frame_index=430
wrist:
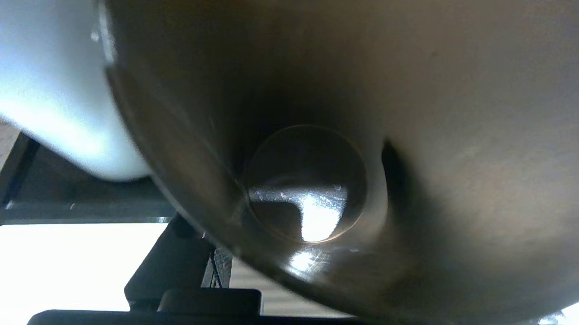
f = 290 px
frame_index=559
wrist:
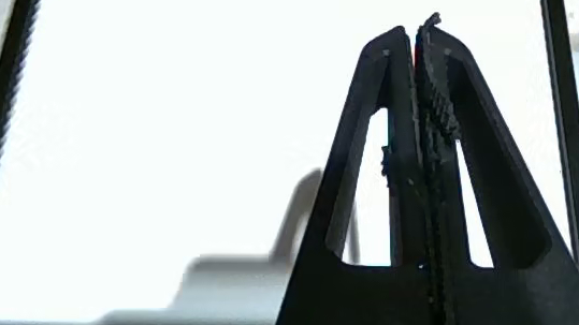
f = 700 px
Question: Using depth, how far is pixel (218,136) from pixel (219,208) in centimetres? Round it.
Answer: 3

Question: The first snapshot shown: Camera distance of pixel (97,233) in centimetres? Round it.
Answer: 14

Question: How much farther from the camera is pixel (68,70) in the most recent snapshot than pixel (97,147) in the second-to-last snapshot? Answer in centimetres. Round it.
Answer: 14

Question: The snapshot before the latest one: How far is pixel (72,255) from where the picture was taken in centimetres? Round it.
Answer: 14

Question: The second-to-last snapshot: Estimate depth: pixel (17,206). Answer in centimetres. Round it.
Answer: 14

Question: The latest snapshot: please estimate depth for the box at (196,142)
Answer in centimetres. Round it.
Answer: 25

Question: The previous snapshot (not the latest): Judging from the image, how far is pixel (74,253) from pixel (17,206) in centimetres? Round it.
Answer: 4

